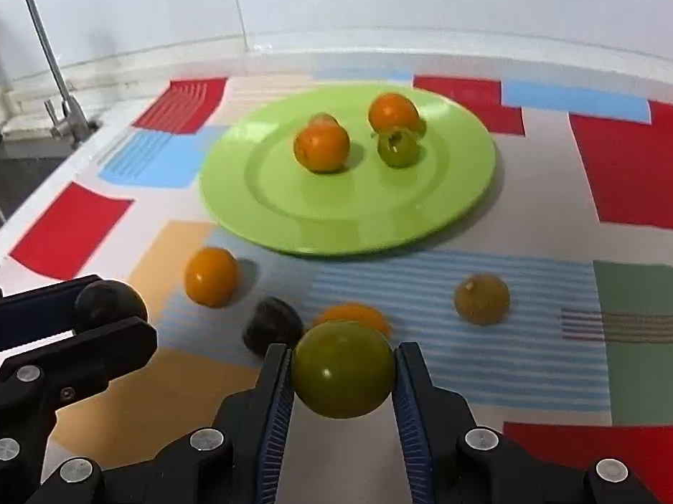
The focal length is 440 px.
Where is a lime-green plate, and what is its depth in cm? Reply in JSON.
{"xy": [265, 203], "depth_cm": 30.2}
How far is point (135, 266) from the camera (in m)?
0.282
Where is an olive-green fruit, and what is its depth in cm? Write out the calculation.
Location: (344, 370)
Edge pixels: (339, 420), (348, 320)
Span in the image = sqrt((348 - 339)**2 + (420 - 320)**2) = 100 px
Actual span ~ 2.6 cm
Depth = focal length * actual span / span in the image = 440 * 2.6 / 100 = 11.4 cm
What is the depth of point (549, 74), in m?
0.373
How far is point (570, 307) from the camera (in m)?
0.220
